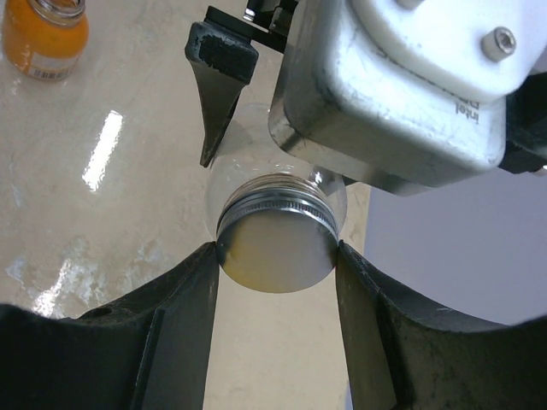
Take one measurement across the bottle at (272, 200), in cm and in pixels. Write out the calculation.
Actual size ~ 6.8 cm
Endpoints: (207, 186), (344, 216)
Size in pixels = sqrt((344 - 207)**2 + (216 - 186)**2) = 140 px
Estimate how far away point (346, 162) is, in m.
0.072
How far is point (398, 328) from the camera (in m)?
0.071
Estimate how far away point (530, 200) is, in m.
0.534
